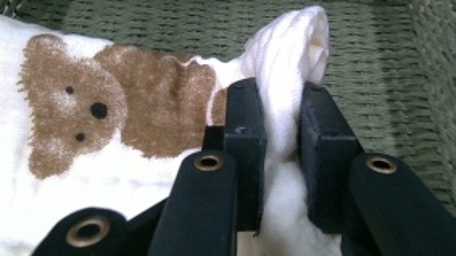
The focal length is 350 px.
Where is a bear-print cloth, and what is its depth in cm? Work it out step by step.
Position in the image: (139, 92)
Endpoints: (31, 107), (219, 89)
Span in pixels = √((219 - 31)² + (107 - 89)²) = 189 px
Real span ≈ 4.6 cm
Depth = focal length · real span / span in pixels = 350 · 4.6 / 189 = 8.5 cm
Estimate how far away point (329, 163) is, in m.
0.07
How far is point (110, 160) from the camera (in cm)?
8.4
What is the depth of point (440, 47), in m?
0.29
